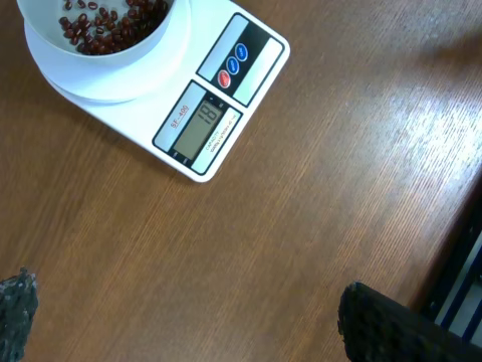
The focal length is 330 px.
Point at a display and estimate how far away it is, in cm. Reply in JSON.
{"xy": [207, 116], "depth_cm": 29.1}
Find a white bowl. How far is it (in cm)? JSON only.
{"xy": [42, 20], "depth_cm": 25.4}
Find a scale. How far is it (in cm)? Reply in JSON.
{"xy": [178, 100], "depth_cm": 28.8}
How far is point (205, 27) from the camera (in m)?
0.290
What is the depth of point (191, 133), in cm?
29.0
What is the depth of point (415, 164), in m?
0.303
